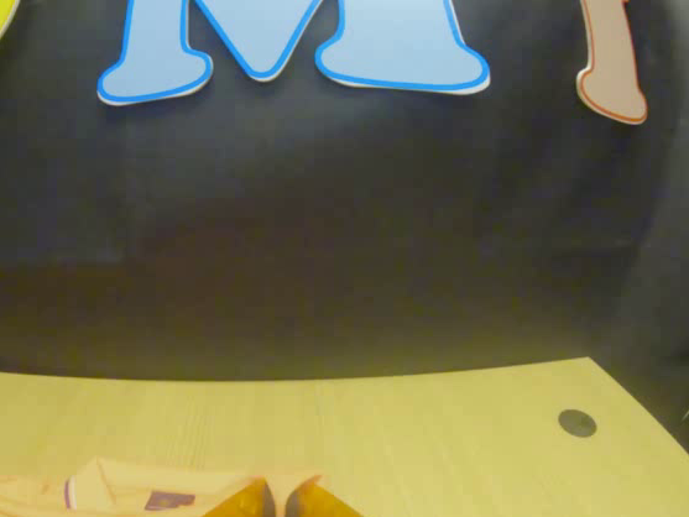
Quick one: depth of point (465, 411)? Approximately 39.2 cm.
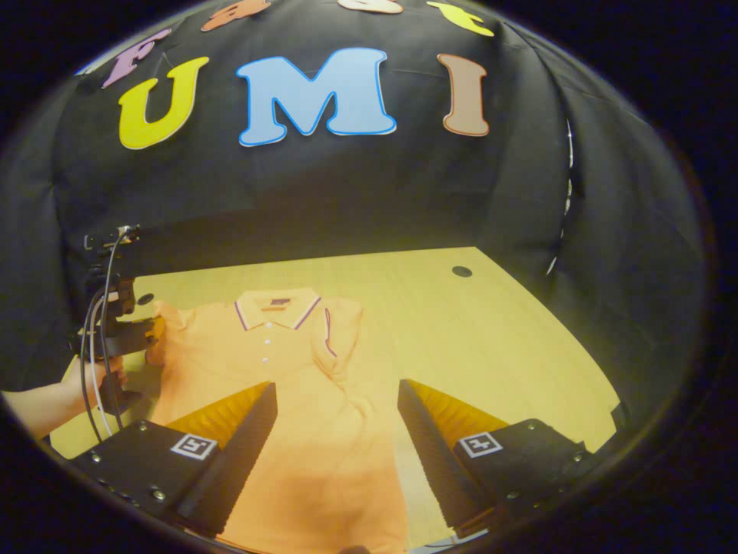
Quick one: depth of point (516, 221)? Approximately 64.1 cm.
